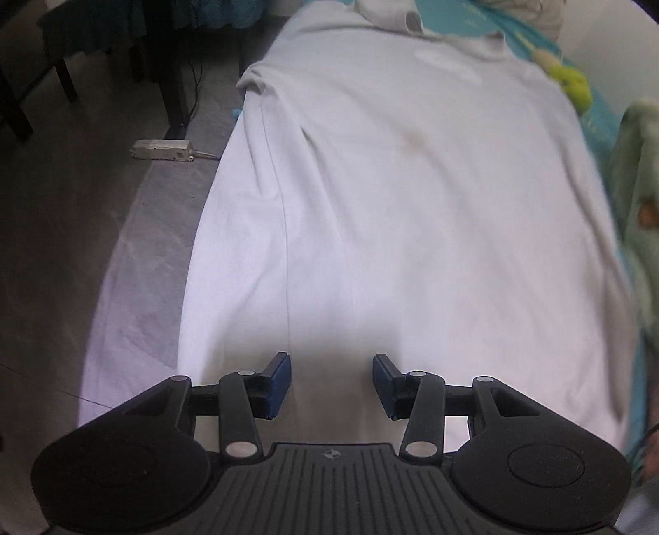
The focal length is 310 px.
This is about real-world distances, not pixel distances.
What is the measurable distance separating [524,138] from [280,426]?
39.2cm

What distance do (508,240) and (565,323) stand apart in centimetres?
9.5

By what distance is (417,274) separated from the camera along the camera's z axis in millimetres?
199

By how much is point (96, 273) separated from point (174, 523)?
702 mm

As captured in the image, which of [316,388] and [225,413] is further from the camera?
[316,388]

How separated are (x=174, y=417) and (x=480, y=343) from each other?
0.191m

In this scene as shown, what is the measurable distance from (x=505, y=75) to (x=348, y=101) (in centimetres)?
29.1

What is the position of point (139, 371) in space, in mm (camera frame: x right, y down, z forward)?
(-375, 164, 491)

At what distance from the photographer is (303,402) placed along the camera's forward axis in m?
0.160

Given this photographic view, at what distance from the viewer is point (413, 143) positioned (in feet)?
0.788

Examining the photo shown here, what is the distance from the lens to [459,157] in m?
0.245

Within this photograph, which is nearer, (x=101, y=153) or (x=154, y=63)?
(x=154, y=63)

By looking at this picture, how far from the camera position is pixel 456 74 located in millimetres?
302

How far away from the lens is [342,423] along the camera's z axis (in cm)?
16.0

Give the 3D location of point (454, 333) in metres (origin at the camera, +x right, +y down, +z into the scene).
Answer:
(0.080, 0.032, 0.192)

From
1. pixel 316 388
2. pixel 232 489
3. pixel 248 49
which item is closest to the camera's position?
pixel 232 489

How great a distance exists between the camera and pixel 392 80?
0.269 metres

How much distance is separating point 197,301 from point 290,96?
0.196m

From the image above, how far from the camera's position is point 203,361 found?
158 mm

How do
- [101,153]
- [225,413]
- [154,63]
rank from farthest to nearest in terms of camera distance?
[101,153] > [154,63] > [225,413]

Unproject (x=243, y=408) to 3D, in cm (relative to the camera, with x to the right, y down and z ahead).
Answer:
(-2.5, 3.4, 7.9)

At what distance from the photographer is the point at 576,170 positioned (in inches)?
11.70

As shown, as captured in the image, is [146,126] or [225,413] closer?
[225,413]
